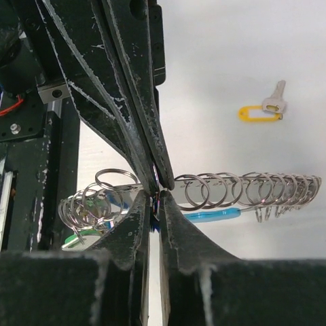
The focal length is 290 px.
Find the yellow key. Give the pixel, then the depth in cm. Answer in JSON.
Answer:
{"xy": [263, 110], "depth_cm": 35.4}

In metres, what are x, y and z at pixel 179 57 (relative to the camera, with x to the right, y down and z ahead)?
(0.022, -0.148, 0.413)

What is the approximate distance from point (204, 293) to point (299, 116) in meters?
0.35

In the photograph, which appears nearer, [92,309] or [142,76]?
[92,309]

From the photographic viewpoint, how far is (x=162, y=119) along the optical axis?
1.223 ft

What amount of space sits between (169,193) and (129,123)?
38 millimetres

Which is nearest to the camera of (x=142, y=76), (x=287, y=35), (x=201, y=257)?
(x=201, y=257)

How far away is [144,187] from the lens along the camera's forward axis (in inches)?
5.42

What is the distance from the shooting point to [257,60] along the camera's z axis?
38.9 cm

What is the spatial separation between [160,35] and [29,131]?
28.4 cm

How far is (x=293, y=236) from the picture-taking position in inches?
11.28

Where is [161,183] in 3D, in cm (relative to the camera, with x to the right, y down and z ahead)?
(-0.1, 0.9, 13.7)

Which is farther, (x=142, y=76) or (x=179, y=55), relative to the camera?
(x=179, y=55)

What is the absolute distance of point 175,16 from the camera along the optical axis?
1.484 feet

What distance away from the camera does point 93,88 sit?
15.3 centimetres

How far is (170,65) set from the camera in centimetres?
40.9

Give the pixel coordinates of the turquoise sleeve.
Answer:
[210, 215]

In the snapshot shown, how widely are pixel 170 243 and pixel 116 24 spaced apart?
0.09m

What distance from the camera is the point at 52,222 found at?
0.35 m
